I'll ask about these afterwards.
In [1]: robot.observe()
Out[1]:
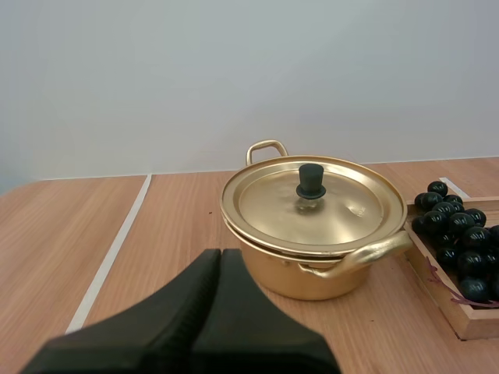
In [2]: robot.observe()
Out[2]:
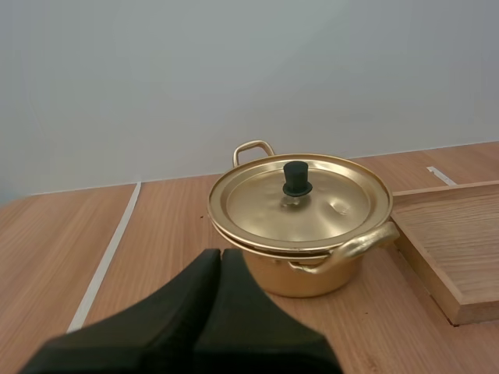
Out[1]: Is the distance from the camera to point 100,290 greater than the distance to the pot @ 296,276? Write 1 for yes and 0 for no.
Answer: 1
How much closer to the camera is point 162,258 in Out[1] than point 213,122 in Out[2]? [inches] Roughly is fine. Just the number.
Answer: 5
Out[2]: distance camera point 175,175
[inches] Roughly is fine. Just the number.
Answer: 19
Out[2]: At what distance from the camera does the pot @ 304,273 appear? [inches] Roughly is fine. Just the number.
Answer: 9
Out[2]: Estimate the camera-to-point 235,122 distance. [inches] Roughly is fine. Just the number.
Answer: 18
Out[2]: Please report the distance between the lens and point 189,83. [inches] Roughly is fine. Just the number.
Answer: 17
